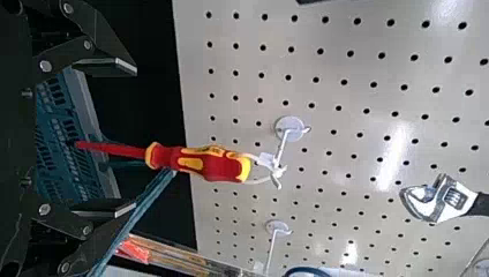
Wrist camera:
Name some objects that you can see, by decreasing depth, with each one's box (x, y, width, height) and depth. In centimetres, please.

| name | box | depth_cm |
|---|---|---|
| blue plastic basket | [35, 74, 70, 130] | 38.5 |
| white pegboard hook | [263, 220, 30, 56] | 37.5 |
| white pegboard hook | [243, 117, 68, 72] | 29.3 |

